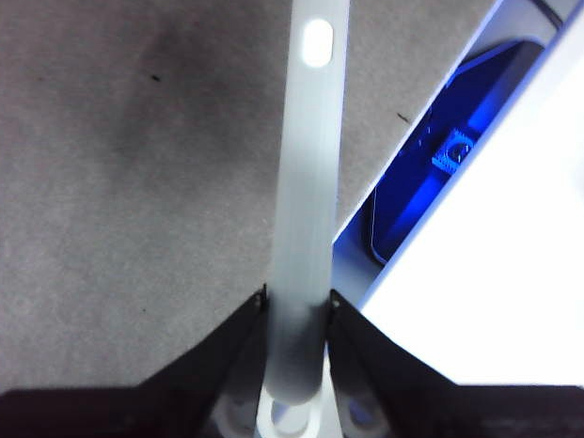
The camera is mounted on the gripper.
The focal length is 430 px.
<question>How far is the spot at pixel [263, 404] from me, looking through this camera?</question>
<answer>About 12.0 centimetres</answer>
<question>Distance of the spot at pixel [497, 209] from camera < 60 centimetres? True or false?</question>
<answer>True</answer>
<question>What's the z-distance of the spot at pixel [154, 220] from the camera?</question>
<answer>About 28.8 centimetres</answer>
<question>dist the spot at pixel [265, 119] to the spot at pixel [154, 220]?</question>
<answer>About 10.0 centimetres</answer>
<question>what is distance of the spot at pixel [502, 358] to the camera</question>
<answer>About 26.9 centimetres</answer>
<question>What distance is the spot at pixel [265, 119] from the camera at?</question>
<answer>About 27.2 centimetres</answer>
